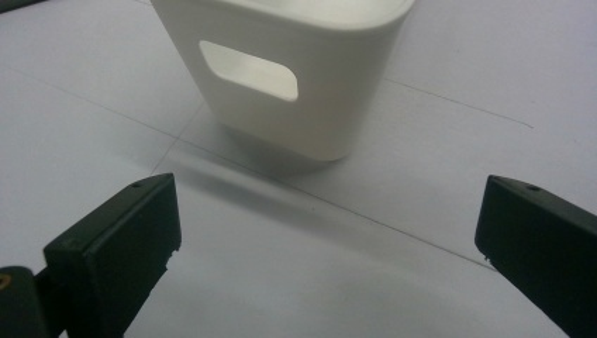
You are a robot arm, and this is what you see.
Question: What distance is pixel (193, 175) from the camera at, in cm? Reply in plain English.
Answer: The camera is separated from pixel (193, 175) by 17.2 cm.

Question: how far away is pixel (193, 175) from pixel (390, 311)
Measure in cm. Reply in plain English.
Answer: A straight line from pixel (390, 311) to pixel (193, 175) would be 12.3 cm long.

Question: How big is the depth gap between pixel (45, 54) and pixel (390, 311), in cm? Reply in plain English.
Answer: The additional distance from the camera to pixel (45, 54), beyond pixel (390, 311), is 7.3 cm.

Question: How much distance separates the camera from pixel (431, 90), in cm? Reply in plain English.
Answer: In camera coordinates, pixel (431, 90) has a depth of 19.7 cm.

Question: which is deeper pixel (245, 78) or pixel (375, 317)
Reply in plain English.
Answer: Of pixel (245, 78) and pixel (375, 317), the camera is farther from pixel (245, 78).

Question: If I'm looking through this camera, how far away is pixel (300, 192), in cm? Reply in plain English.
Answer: Pixel (300, 192) sits 16.7 cm from the camera.

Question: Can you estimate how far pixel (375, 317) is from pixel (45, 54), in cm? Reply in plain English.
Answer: Between pixel (45, 54) and pixel (375, 317), the distance is 27.1 cm.

